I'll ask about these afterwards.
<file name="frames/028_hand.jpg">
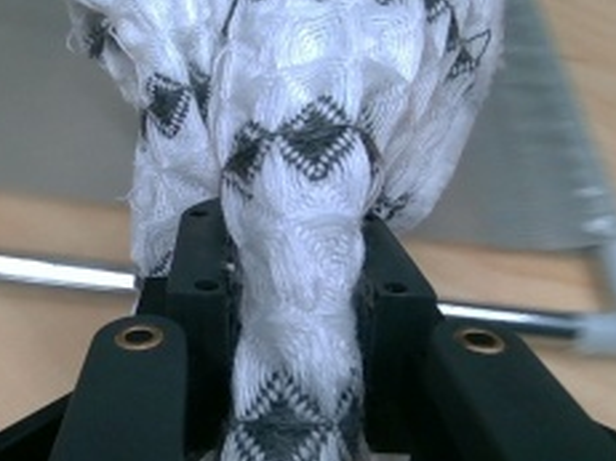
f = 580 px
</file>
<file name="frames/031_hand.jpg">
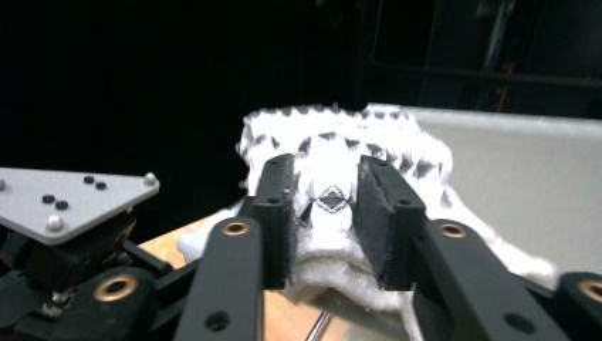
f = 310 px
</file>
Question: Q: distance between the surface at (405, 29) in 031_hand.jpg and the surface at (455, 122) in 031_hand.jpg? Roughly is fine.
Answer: 1.23 meters

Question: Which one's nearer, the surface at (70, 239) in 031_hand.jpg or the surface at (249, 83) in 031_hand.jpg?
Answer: the surface at (70, 239) in 031_hand.jpg

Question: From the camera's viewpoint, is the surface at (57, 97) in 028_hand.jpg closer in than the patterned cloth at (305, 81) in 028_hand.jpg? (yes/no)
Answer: no

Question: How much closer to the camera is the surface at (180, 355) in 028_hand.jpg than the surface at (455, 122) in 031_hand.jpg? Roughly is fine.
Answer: 0.22 meters

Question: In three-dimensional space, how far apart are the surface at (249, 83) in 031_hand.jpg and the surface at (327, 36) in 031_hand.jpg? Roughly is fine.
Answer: 0.47 meters

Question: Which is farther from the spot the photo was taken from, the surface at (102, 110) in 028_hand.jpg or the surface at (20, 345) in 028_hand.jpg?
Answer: the surface at (102, 110) in 028_hand.jpg

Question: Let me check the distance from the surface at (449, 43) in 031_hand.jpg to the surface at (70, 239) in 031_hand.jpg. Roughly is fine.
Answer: 1.54 meters

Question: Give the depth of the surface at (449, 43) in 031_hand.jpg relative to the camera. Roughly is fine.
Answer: 1.35 meters

